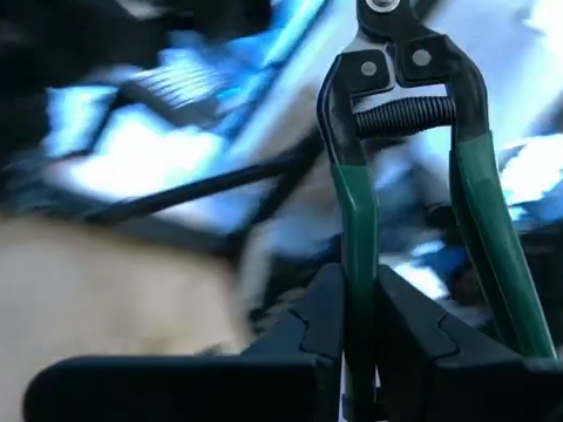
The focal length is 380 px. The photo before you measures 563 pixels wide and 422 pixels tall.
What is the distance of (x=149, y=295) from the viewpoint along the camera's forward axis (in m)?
0.53

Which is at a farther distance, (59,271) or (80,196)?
(80,196)

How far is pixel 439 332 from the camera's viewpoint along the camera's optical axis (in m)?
0.06

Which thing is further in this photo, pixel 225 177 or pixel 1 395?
pixel 225 177

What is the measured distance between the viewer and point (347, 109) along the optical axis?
9.7 centimetres

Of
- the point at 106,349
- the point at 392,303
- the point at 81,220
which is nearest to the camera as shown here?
the point at 392,303

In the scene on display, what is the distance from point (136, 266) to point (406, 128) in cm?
52.9

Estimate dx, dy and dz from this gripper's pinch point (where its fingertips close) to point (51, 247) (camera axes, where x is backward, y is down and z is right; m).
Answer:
(-0.392, 0.026, -0.306)

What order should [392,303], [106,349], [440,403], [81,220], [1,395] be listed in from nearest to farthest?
[440,403] → [392,303] → [1,395] → [106,349] → [81,220]

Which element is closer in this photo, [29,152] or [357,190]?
[357,190]

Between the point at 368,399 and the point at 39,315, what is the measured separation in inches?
17.20

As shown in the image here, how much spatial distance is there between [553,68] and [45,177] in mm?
3279

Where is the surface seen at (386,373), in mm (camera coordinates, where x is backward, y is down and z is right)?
(-79, 35, 23)

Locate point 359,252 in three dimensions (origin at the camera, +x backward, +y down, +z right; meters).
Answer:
(-0.091, 0.010, 0.019)

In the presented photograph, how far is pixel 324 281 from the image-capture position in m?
0.09

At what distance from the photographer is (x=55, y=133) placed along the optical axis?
465mm

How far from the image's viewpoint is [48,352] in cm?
39.6

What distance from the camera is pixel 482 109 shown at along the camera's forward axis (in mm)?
93

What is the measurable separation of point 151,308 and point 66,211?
6.99 inches

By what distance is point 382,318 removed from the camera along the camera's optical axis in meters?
0.08

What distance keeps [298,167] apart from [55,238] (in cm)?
34.8

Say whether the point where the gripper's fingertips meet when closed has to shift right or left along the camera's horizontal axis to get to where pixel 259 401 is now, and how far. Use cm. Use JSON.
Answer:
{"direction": "left", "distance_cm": 2.3}

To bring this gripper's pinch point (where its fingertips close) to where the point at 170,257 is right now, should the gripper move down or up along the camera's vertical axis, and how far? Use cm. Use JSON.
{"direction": "down", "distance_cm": 5.3}

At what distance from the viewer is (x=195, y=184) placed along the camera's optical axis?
590 mm

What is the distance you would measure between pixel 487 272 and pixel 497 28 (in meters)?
3.28

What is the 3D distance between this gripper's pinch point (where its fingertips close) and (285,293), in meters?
0.69

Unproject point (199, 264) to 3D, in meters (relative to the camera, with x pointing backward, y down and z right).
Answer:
(-0.653, 0.090, -0.135)
